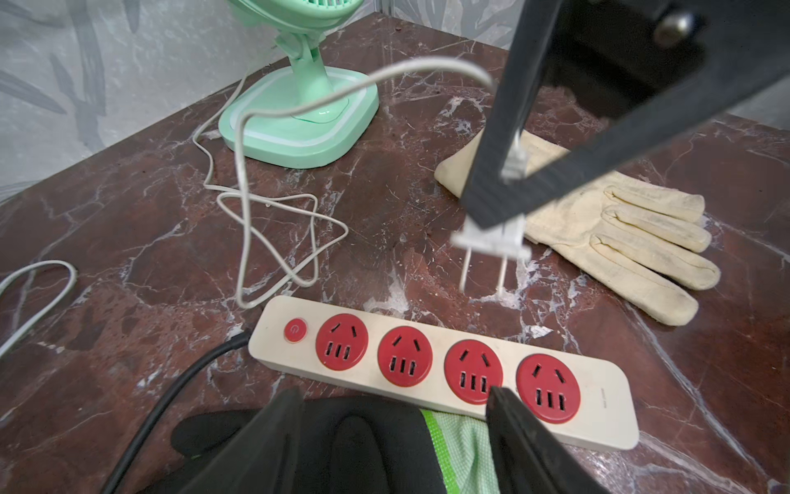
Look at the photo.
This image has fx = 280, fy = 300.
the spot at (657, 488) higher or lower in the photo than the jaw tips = Lower.
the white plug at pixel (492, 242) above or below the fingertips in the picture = Above.
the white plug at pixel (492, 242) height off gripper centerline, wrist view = 1.8 in up.
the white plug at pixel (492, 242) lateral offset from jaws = 1.4 in to the right.
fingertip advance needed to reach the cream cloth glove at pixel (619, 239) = 6.2 in.
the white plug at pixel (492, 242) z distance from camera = 3.8 in.
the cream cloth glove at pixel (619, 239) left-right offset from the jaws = 7.9 in to the right.
